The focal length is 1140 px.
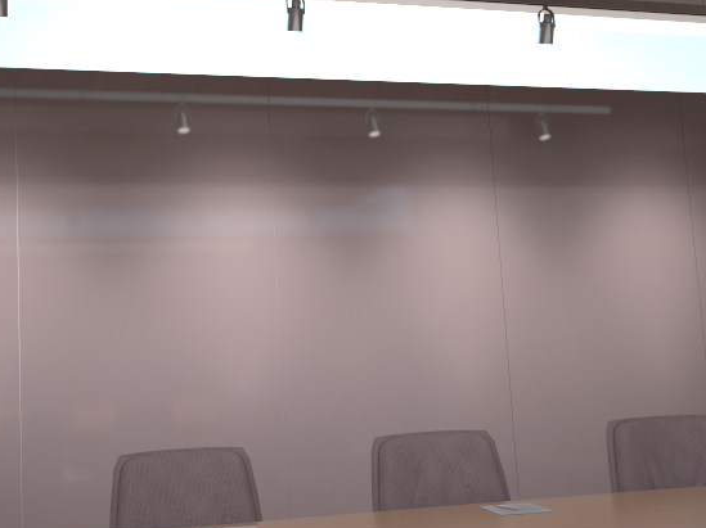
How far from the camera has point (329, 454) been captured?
7.03 metres

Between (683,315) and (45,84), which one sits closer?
(45,84)

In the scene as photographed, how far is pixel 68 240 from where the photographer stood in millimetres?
6564

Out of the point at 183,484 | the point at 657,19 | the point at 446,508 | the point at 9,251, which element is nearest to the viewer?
the point at 446,508

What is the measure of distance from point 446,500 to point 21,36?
4.22 m

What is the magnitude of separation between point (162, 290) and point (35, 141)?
1.15m

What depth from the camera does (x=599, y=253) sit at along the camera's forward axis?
790 centimetres

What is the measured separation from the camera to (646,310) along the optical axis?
7.99 meters

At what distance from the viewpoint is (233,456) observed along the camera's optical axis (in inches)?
160

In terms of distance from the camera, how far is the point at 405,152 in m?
7.43

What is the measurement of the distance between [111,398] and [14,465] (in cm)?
64

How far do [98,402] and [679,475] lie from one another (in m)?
3.37

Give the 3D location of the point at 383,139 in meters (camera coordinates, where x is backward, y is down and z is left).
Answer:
(-7.38, -0.81, -0.20)

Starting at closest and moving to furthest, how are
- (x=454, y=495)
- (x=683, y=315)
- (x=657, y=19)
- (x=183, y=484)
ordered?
(x=183, y=484)
(x=454, y=495)
(x=683, y=315)
(x=657, y=19)

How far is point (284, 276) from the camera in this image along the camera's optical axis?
704cm

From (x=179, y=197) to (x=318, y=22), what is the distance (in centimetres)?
169

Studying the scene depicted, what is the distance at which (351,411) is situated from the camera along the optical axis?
711cm

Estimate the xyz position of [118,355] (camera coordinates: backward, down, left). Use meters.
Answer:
(-6.61, 0.53, 1.36)

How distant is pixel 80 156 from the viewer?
261 inches

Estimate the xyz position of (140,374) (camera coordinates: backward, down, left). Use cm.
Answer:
(-665, 64, 124)

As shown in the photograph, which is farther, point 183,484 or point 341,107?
point 341,107

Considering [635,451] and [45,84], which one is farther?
[45,84]

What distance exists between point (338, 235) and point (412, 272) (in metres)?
0.55
